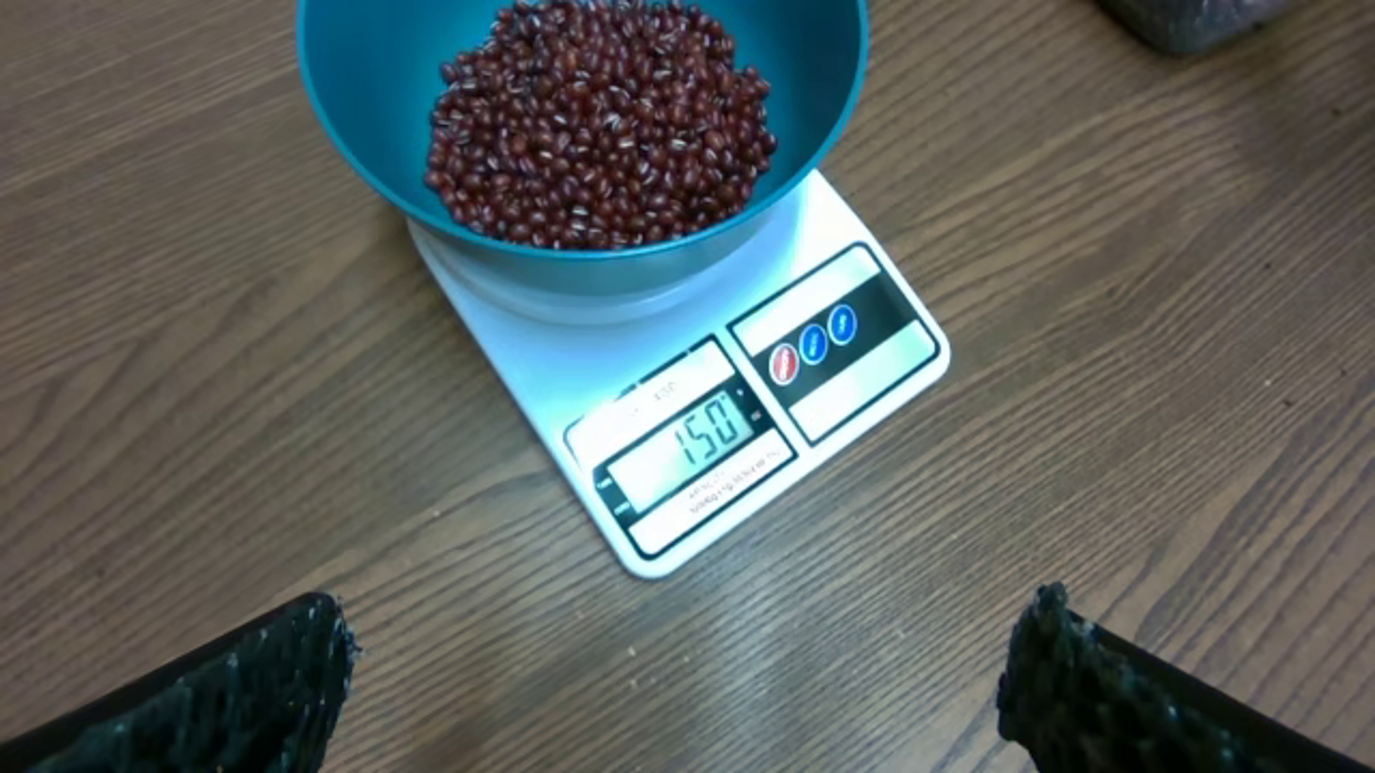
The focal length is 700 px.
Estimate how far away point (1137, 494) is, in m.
0.276
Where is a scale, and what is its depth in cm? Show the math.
Location: (695, 387)
Opposite edges: (523, 409), (843, 200)
Size in pixels = sqrt((843 - 523)**2 + (409 - 200)**2) = 382 px
Real size ~ 15.1 cm
Depth = focal length * real size / size in pixels = 700 * 15.1 / 382 = 27.7 cm
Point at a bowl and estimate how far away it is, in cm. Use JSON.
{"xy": [374, 44], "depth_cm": 22.6}
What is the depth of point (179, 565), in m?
0.247
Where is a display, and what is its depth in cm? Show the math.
Location: (699, 439)
Opposite edges: (622, 491), (738, 411)
Size in pixels = sqrt((738 - 622)**2 + (491 - 411)**2) = 141 px
Real size ~ 5.1 cm
Depth = focal length * real size / size in pixels = 700 * 5.1 / 141 = 25.3 cm
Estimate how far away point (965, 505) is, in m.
0.270
